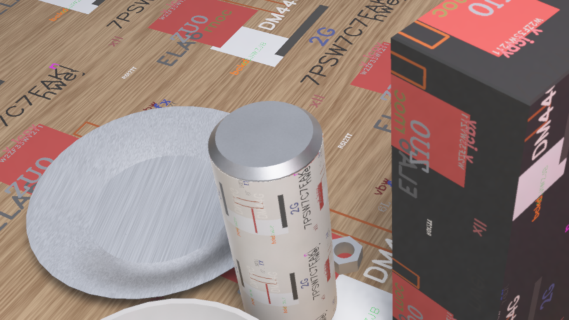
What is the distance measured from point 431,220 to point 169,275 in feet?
0.616

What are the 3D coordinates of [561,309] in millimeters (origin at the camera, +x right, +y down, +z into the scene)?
(140, 76, 400)

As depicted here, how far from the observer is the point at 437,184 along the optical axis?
12.37 inches

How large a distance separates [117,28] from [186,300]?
33.5 centimetres

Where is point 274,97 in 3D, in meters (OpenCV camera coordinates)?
(-0.007, -0.047, 0.589)

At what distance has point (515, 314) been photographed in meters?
0.349

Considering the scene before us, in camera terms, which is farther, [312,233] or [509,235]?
[312,233]

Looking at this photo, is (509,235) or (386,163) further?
(386,163)

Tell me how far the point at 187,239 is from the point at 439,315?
181 millimetres

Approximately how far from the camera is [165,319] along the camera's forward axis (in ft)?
1.364

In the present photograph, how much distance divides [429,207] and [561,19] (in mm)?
92

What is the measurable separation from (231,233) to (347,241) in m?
0.106

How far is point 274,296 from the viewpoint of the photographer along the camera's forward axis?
40.3cm

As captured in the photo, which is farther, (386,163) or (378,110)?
(378,110)

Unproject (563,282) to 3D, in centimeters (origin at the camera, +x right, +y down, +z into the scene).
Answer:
(13.4, 5.9, 37.9)

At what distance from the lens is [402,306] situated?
0.393 m

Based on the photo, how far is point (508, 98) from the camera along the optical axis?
0.258m

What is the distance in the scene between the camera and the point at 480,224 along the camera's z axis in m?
0.307

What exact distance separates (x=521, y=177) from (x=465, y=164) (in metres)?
0.023

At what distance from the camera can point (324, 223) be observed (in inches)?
15.16

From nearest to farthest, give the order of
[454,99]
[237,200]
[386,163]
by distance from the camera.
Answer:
[454,99]
[237,200]
[386,163]

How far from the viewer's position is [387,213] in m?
0.496

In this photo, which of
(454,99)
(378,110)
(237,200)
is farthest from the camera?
(378,110)
